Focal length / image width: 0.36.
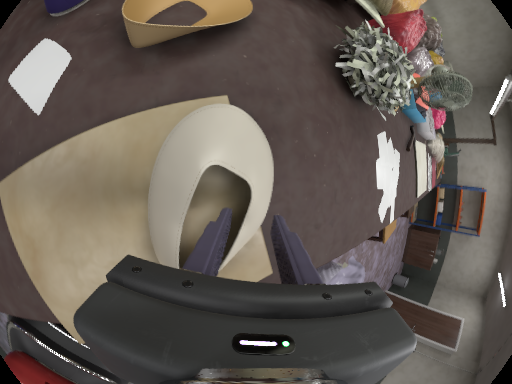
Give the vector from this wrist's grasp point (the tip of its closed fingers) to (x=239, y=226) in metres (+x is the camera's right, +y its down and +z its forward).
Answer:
(-0.020, 0.018, 0.065)

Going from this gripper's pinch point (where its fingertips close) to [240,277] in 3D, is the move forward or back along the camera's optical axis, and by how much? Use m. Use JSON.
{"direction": "forward", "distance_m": 0.073}

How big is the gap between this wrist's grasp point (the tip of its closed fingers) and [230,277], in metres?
0.127

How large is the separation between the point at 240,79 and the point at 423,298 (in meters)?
4.826

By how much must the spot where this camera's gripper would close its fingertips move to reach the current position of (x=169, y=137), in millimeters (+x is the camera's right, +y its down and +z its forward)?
(-105, -103, 2)

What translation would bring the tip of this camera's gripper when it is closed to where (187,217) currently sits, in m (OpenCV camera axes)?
(-0.087, 0.001, 0.026)

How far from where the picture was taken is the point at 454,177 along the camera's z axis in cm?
220.2

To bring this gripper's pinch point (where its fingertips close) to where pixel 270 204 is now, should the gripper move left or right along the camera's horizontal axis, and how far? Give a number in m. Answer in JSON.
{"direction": "right", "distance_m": 0.029}

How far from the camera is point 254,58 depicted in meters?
0.267

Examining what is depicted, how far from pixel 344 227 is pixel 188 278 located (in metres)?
0.442

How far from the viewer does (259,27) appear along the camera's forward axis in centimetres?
26.3

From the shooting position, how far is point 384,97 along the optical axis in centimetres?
31.9

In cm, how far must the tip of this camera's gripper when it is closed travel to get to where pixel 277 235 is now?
4.7

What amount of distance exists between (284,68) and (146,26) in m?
0.258

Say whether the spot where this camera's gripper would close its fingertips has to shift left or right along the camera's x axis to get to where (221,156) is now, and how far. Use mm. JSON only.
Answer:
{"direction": "left", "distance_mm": 36}

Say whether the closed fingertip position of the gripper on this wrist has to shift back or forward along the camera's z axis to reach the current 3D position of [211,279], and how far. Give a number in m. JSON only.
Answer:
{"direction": "back", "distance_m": 0.137}

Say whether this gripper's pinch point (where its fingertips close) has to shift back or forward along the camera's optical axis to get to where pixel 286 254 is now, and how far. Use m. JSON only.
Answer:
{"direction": "back", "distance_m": 0.081}

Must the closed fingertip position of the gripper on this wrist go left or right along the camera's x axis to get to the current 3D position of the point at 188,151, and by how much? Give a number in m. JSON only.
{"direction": "left", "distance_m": 0.073}

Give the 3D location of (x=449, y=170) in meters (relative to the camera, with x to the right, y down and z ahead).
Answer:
(4.130, -0.459, 2.300)

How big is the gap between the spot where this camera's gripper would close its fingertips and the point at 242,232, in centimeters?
2.6
